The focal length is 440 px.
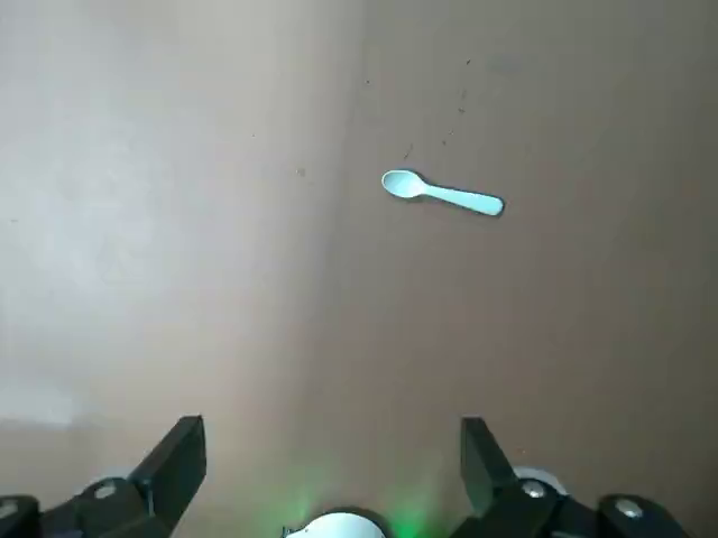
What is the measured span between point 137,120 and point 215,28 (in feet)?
0.490

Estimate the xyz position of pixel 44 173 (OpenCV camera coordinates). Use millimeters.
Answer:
(-409, -127, 558)

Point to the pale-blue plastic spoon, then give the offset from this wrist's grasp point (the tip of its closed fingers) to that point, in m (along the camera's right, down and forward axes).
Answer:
(441, 195), offset (0.112, -0.151, 0.400)

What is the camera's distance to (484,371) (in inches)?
24.35

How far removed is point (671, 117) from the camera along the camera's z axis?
52.8cm

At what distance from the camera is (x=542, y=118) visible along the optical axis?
53.2cm

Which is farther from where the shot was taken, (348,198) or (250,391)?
(250,391)

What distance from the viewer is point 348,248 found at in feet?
1.895

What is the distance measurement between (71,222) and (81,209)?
0.024 meters

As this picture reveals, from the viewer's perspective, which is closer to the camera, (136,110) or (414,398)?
(136,110)

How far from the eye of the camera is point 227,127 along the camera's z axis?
0.541m

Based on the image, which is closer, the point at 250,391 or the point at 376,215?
the point at 376,215

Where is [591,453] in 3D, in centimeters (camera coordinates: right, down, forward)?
(34.9, 27.5, 64.9)

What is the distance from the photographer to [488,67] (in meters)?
0.519

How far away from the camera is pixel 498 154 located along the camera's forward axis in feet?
1.784

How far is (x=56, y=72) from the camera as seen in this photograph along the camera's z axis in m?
0.527

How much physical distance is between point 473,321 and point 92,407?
57.5 cm

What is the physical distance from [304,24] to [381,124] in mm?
147
